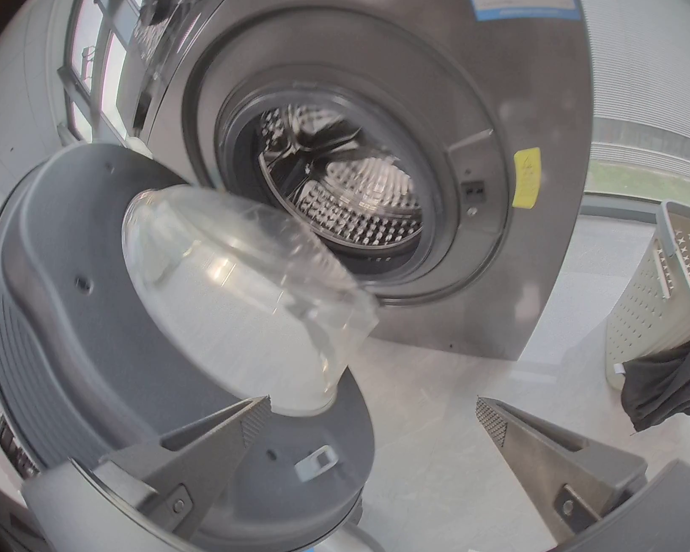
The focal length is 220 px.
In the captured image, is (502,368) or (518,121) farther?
(502,368)

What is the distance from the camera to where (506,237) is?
185 millimetres

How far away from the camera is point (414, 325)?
0.441 m

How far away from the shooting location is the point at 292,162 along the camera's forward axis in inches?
21.23

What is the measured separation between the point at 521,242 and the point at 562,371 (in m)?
0.437

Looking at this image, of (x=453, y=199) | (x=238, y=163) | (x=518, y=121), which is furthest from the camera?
(x=238, y=163)

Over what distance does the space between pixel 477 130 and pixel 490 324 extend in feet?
1.021

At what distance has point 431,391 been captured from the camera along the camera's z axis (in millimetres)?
474

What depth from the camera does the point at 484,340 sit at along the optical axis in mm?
373

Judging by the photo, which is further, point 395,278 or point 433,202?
point 395,278

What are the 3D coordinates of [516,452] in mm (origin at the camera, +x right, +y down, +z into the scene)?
(65, 69, 54)

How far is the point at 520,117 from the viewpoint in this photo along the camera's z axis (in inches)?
4.02

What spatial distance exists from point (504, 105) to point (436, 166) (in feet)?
0.253

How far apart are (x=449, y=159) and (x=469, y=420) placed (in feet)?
1.705

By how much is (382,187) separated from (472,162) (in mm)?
400

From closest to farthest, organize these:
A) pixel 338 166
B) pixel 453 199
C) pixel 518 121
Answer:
pixel 518 121
pixel 453 199
pixel 338 166

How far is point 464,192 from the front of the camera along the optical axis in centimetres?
17.7

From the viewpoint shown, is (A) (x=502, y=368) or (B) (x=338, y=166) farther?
(B) (x=338, y=166)

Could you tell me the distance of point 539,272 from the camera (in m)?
0.194

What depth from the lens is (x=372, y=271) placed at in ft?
1.223

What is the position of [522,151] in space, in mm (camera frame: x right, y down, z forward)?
(127, -95, 119)

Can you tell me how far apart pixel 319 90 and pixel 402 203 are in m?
0.397

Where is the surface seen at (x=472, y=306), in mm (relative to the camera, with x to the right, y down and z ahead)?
(195, 46, 302)
